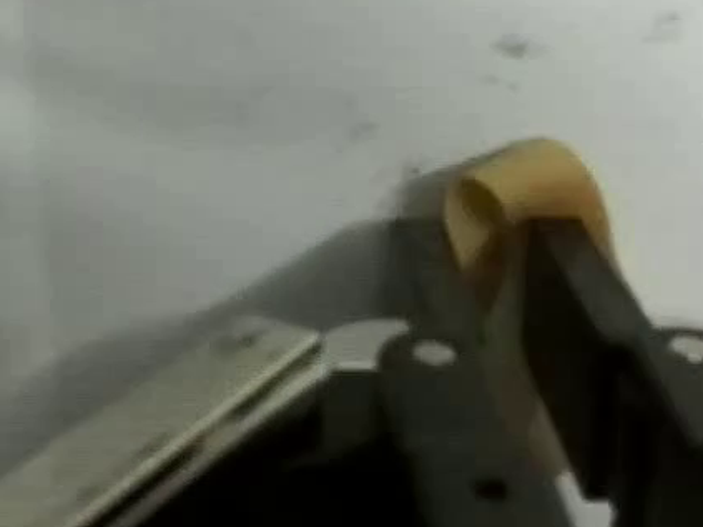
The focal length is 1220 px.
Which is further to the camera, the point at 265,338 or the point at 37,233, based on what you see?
the point at 37,233

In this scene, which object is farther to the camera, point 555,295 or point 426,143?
point 426,143

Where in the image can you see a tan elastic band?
[537, 175]

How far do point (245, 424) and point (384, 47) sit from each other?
7.0 centimetres

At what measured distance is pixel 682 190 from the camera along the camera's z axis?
174mm

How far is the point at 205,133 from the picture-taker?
16.9cm

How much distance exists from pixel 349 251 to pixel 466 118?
25mm

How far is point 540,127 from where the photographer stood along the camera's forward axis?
17.0cm

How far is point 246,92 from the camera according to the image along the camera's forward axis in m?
0.167

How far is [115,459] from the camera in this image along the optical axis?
10.6 centimetres

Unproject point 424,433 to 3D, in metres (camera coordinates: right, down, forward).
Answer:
(0.006, 0.015, 0.108)

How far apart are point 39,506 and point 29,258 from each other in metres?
0.080

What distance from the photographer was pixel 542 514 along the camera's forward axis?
0.095 metres

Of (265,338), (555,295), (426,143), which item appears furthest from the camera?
(426,143)

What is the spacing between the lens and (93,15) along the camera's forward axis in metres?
0.162

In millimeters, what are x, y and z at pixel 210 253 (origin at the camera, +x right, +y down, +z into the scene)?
(-21, -2, 176)

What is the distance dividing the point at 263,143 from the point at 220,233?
0.015m

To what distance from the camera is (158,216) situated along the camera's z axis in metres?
0.173
